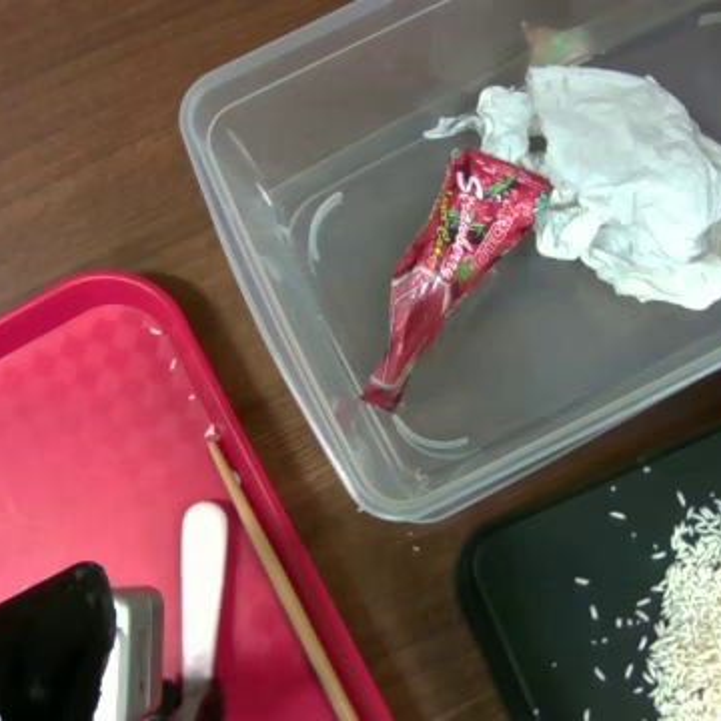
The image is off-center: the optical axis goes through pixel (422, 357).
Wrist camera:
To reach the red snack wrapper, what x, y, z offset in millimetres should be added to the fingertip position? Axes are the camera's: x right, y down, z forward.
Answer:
35, -115, 221
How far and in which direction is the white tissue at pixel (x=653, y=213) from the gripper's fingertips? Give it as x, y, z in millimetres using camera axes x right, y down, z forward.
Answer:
98, -97, 180
